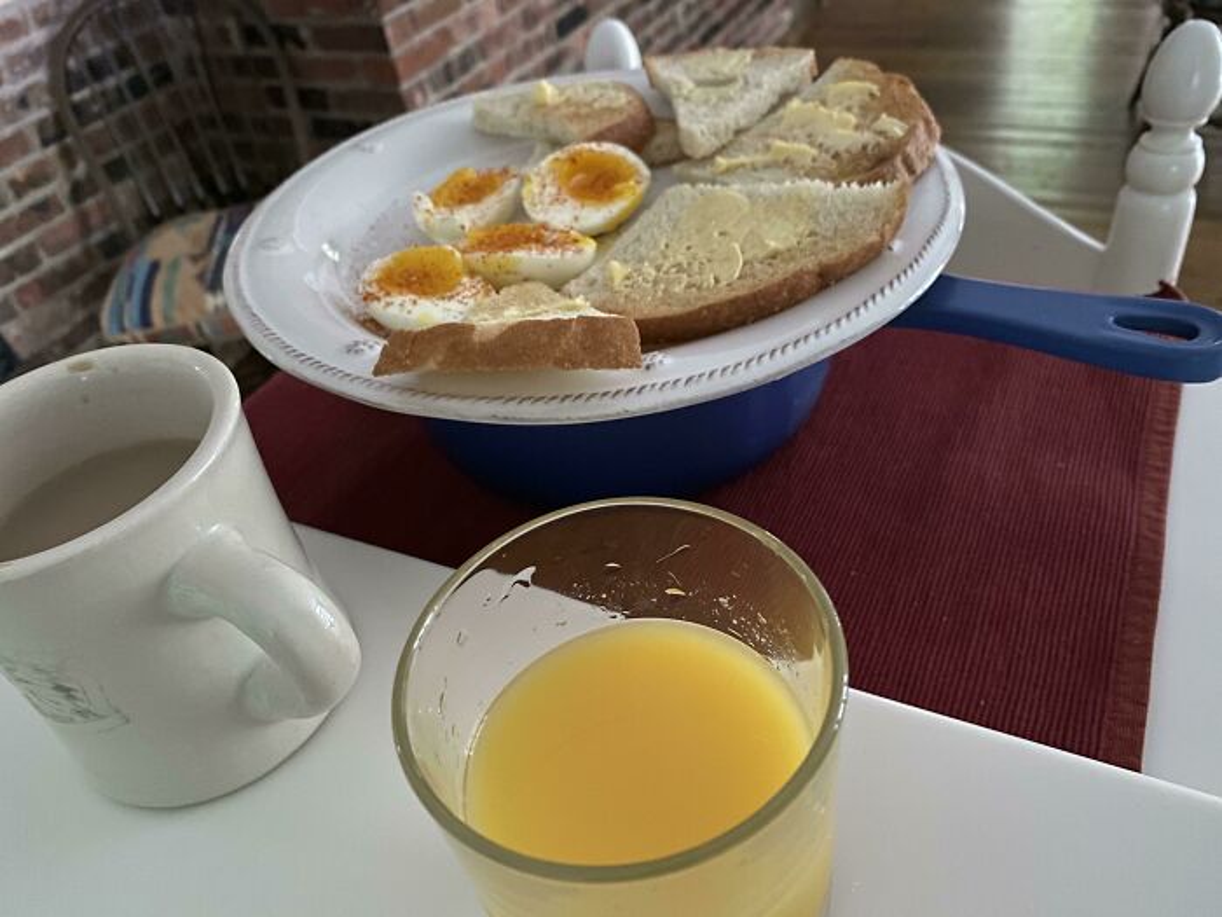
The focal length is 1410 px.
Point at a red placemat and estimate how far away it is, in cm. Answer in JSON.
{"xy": [882, 512], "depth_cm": 53.5}
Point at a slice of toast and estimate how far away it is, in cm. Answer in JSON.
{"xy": [739, 254], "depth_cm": 57.7}
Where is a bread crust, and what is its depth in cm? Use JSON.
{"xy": [514, 346], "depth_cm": 48.9}
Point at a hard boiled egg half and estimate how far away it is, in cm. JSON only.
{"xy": [421, 289], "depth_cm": 59.8}
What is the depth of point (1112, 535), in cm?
51.7
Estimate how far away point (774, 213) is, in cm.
60.8
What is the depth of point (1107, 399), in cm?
58.1
